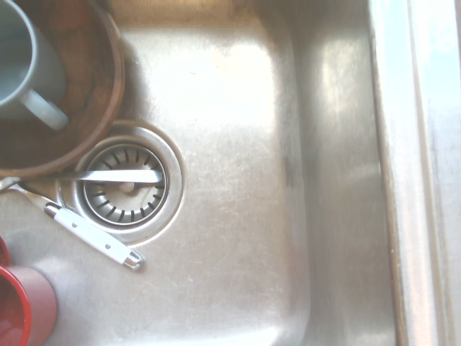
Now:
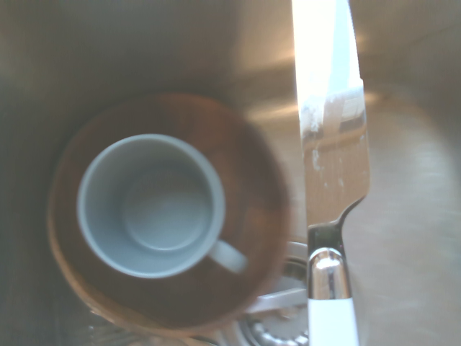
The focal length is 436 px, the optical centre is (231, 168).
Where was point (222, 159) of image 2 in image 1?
[73, 35]
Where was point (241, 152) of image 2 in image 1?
[87, 29]
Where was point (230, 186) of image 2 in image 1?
[78, 60]
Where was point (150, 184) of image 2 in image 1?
[7, 48]
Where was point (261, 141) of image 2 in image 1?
[100, 18]
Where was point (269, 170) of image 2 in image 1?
[105, 46]
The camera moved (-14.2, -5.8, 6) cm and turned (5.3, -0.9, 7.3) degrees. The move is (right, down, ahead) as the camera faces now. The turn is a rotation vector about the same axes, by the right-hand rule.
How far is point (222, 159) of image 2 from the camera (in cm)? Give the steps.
Same point in image 1: (73, 35)
Lens distortion: small
With the camera's turn undone = (73, 35) rotated by (-5.3, 0.9, -7.3) degrees = (71, 98)
Disparity in x = 71 - 222 = -151 px
Pixels from centre = 71 - 231 = -160 px
Depth = (focal length * move right - pixels from centre * move ahead) / disparity = (436 * (-14.2) - (-160) * 6) / (-151) = (-6191.2 - (-960)) / (-151) = -5231.2 / (-151) = 34.6 cm
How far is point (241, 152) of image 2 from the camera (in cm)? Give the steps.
Same point in image 1: (87, 29)
Lens distortion: small
With the camera's turn undone = (87, 29) rotated by (-5.3, 0.9, -7.3) degrees = (84, 91)
Disparity in x = 84 - 241 = -157 px
Pixels from centre = 84 - 231 = -147 px
Depth = (focal length * move right - pixels from centre * move ahead) / disparity = (436 * (-14.2) - (-147) * 6) / (-157) = (-6191.2 - (-882)) / (-157) = -5309.2 / (-157) = 33.8 cm
